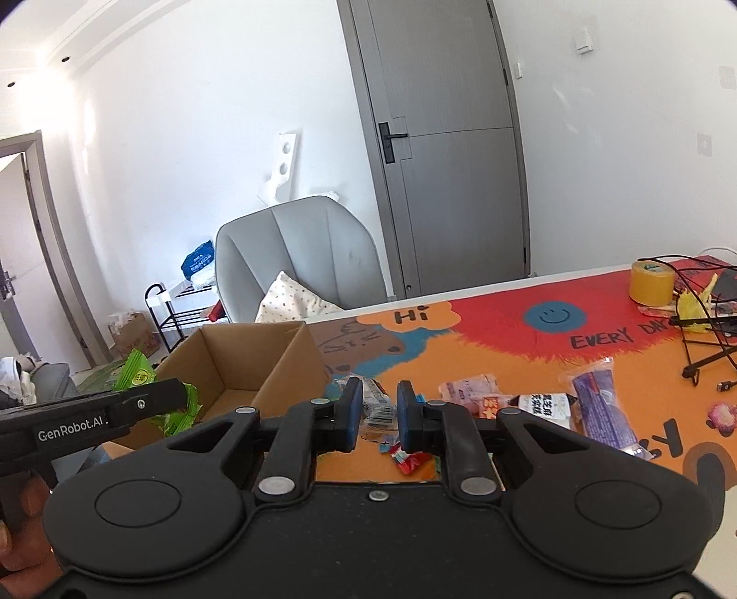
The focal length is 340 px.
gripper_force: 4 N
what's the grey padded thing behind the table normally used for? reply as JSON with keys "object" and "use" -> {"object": "chair", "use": "sitting on"}
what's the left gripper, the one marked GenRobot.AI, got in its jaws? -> A shiny green packet
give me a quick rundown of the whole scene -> A brightly painted table with an open cardboard box and a scatter of small packets on it, plus a yellow tape roll and some black cables on the right. Behind it are a grey padded chair, white walls and a closed grey door. Two black grippers are in the foreground.
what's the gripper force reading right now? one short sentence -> The gripper force reads 4 N.
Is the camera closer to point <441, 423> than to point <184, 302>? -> Yes.
